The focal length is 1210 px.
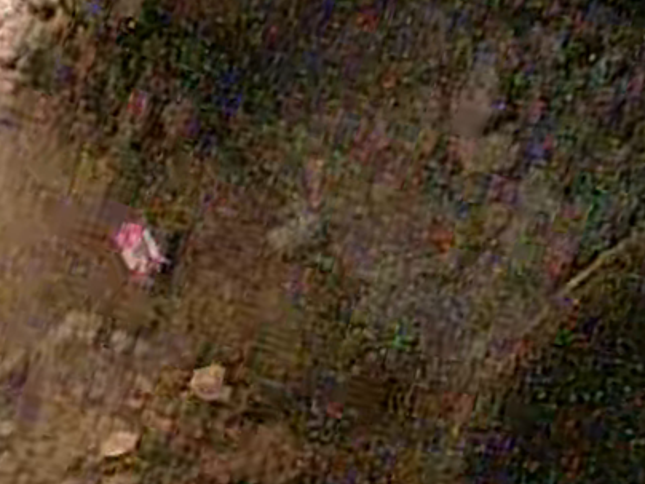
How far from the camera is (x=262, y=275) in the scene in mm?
838

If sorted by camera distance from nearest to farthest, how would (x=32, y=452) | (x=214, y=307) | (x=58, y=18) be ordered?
(x=32, y=452)
(x=214, y=307)
(x=58, y=18)

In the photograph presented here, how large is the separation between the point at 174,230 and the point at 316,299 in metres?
0.113

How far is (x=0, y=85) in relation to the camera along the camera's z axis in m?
0.914

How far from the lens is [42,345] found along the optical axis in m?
0.791

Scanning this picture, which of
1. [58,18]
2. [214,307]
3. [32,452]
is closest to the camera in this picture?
[32,452]

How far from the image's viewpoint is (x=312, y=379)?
2.597 feet

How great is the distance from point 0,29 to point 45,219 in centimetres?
18.7

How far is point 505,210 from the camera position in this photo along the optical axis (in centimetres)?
83.8

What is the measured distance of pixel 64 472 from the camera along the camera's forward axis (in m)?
0.742

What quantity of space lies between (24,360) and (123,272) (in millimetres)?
94

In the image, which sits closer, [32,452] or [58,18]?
[32,452]

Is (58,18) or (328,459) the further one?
(58,18)

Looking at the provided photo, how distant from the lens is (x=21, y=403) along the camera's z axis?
767mm

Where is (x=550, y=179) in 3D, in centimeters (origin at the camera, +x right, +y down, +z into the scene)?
(15.6, -4.3, 84.0)

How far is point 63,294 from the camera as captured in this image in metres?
0.816

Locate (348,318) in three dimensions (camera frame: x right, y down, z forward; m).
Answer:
(0.017, 0.052, 0.815)

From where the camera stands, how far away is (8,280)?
2.697 feet

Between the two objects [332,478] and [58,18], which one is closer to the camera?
[332,478]

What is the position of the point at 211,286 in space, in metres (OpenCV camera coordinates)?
(-0.077, 0.031, 0.835)

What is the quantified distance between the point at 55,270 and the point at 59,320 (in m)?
0.040

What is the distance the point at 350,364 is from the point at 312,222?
0.114 meters

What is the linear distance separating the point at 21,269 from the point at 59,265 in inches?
1.04
